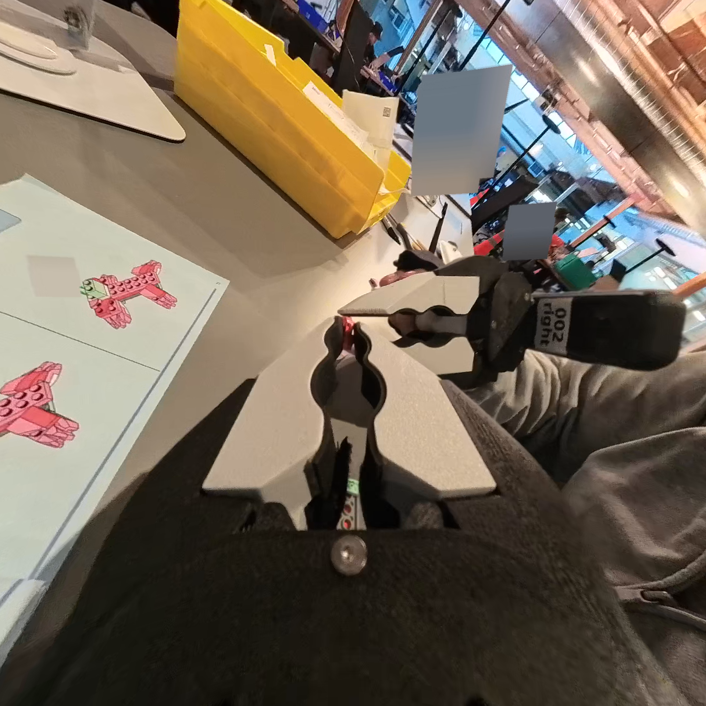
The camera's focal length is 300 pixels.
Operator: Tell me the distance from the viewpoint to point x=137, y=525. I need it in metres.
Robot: 0.058 m
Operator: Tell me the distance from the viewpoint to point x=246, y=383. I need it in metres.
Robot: 0.094 m
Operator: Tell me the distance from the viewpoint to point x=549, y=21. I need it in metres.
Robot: 4.093 m
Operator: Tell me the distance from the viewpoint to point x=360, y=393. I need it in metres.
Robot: 0.249 m
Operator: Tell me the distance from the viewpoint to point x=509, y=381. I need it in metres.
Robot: 0.335 m
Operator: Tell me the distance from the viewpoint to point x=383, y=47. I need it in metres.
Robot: 4.750 m
